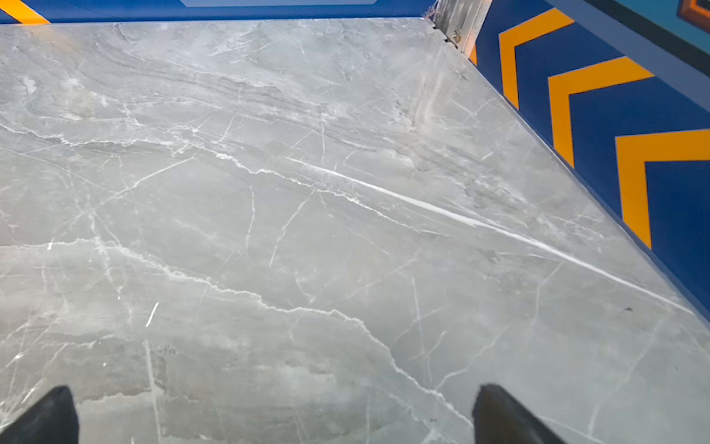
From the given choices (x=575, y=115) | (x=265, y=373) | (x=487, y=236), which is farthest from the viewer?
(x=575, y=115)

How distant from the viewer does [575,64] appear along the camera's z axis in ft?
1.251

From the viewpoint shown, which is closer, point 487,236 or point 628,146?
point 487,236

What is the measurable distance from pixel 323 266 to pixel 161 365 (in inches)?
3.62

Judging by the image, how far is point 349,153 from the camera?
0.283 meters

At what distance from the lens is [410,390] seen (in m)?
0.194

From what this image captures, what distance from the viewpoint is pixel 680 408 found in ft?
0.722

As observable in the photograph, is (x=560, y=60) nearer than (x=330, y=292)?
No

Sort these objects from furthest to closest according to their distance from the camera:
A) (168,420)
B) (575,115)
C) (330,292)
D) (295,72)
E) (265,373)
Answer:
(575,115) > (295,72) > (330,292) > (265,373) > (168,420)

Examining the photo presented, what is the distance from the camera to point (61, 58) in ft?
0.942

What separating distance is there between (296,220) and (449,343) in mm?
99

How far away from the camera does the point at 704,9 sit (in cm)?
29.4

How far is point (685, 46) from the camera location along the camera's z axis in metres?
0.308

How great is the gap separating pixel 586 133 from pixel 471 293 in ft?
0.750

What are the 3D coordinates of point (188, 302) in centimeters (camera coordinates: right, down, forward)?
(-8.3, 3.7, 19.1)

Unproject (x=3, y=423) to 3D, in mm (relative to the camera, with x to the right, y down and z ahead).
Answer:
(-138, 75, 143)

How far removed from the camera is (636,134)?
13.68 inches

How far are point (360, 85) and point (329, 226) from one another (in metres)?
0.151

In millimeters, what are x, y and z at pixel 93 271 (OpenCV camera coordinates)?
(-134, 24, 188)

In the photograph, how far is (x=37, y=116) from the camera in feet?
0.794

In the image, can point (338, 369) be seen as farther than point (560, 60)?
No

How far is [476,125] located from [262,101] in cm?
16.8

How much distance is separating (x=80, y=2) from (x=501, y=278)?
1.444 feet
